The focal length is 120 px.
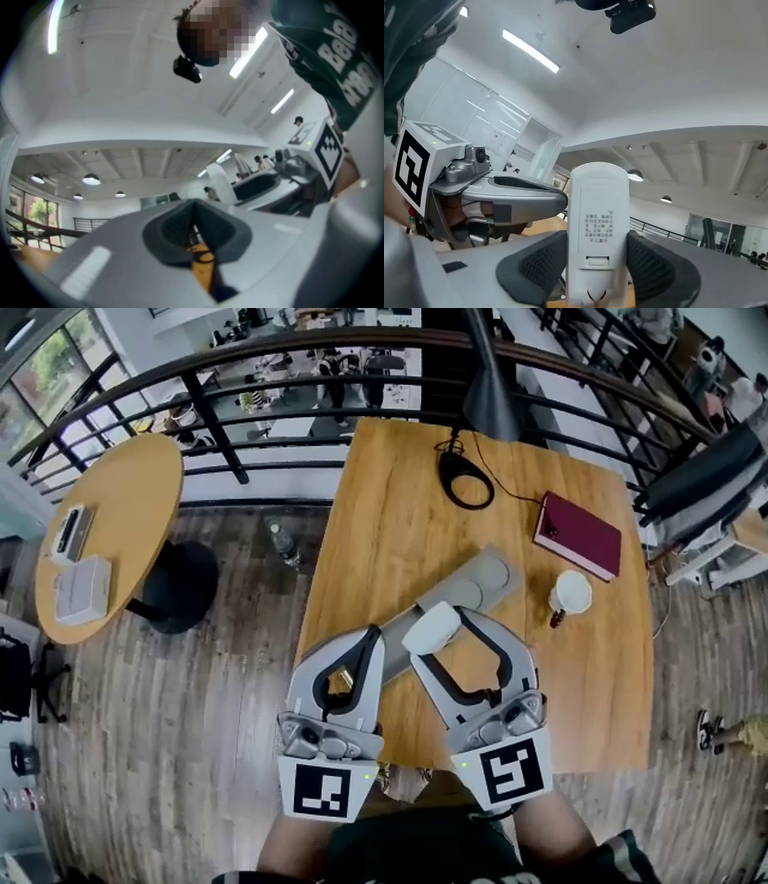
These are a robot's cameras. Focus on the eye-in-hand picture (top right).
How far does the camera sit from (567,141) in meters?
3.57

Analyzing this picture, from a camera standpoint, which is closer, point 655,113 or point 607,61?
point 655,113

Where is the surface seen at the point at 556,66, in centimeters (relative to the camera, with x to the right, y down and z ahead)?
(-38.6, -153.5, 197.5)

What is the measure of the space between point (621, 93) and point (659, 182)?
5.95 meters

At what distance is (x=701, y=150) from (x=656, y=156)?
1656 mm

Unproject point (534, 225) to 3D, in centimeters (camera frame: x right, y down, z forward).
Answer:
(-42.2, 67.2, 107.5)

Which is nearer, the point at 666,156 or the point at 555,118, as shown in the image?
the point at 555,118

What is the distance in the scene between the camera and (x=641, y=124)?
1543mm

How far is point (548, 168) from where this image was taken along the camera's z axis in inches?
128.99

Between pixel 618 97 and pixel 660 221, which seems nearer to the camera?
pixel 618 97

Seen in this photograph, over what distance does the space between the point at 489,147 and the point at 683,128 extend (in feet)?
11.43

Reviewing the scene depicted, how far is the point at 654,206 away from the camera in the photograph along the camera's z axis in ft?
19.69

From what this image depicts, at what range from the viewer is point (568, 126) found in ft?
12.03

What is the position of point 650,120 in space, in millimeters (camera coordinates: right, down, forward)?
(968, -479, 1450)

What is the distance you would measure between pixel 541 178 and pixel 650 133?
8.875 feet

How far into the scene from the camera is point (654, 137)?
1366mm

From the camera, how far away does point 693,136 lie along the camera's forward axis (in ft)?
3.17

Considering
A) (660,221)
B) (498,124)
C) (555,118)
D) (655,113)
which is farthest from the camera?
(660,221)

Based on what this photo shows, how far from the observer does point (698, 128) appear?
86.7 centimetres

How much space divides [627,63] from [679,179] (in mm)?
5942

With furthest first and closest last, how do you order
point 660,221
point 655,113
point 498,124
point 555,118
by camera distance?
point 660,221
point 555,118
point 498,124
point 655,113

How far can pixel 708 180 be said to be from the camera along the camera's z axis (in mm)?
3569

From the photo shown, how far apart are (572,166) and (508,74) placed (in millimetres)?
5326
